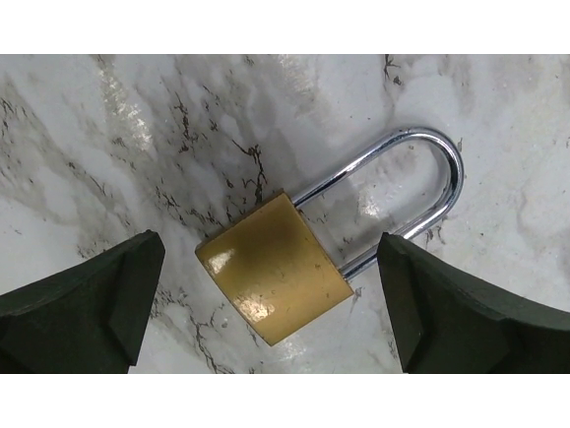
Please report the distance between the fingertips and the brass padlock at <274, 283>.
2.4 centimeters.
